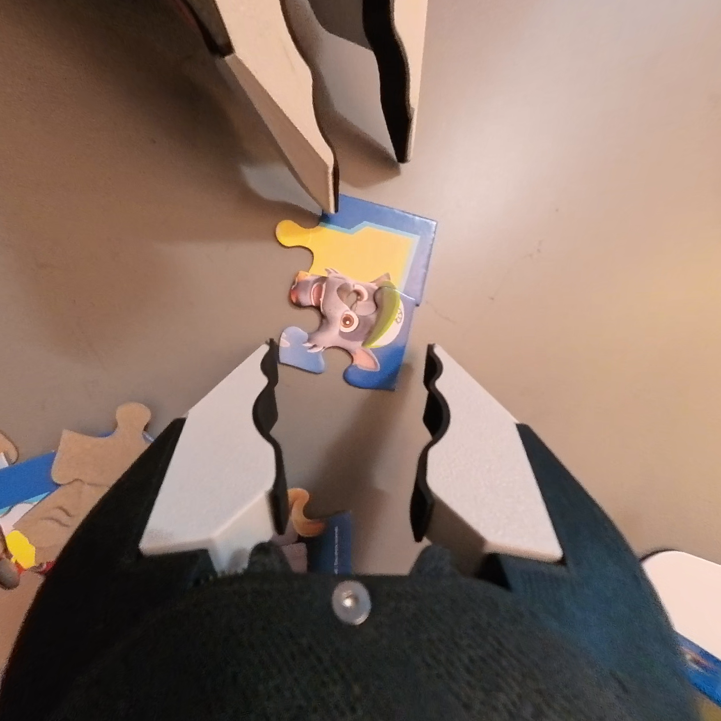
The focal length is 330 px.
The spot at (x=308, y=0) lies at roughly 14.8 centimetres from the camera.
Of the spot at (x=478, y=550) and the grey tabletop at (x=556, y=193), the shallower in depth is the spot at (x=478, y=550).
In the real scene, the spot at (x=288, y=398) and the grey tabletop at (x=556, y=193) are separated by 17.5 centimetres, point to point.
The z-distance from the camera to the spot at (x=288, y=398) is 15.7 centimetres.
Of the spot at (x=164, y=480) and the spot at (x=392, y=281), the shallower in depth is the spot at (x=164, y=480).
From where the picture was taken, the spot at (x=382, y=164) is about 16.6 centimetres away.
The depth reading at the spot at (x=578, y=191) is 18.2 centimetres.
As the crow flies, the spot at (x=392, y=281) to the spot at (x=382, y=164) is 5.7 centimetres.
